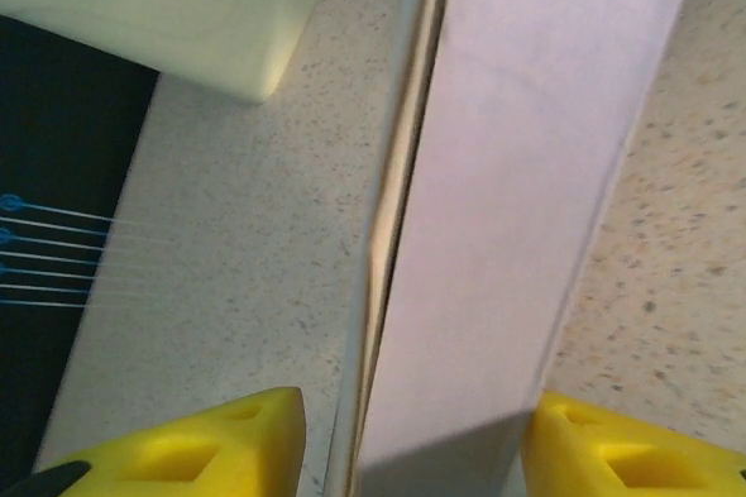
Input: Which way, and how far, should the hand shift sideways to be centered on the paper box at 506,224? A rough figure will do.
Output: 14 millimetres to the right or so.
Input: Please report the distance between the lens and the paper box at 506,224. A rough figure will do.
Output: Approximately 71 millimetres.
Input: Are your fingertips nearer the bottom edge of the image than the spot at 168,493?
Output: No.
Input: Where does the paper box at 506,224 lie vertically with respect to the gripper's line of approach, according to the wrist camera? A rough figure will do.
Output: Approximately 42 millimetres up.
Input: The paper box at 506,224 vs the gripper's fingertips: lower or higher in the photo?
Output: In the photo, the paper box at 506,224 appears higher than the gripper's fingertips.
